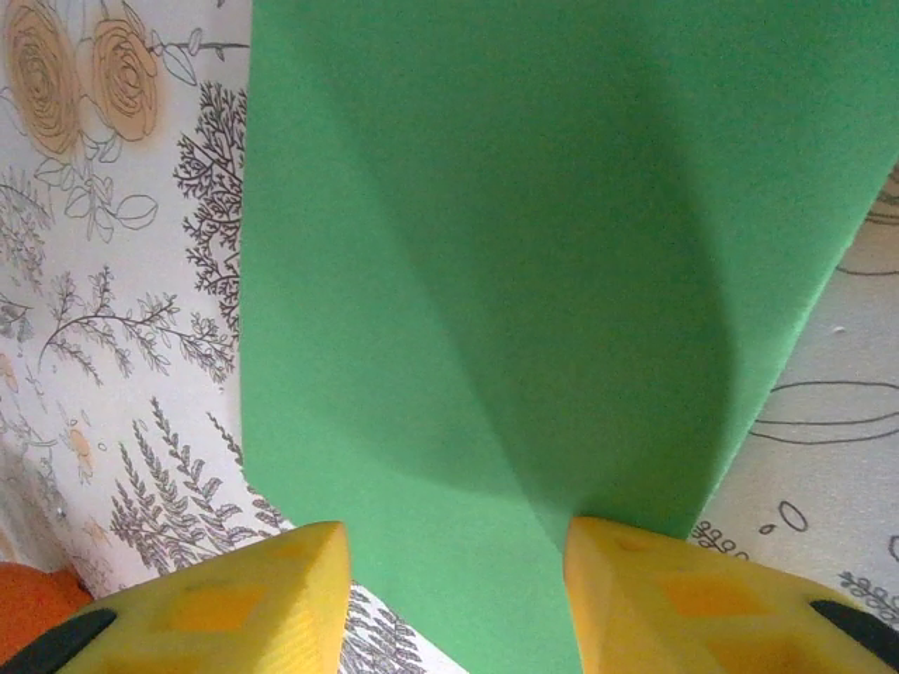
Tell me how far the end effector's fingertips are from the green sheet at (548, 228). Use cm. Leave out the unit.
5.5
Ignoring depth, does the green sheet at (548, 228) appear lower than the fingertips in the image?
no
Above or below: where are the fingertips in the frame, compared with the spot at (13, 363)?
below
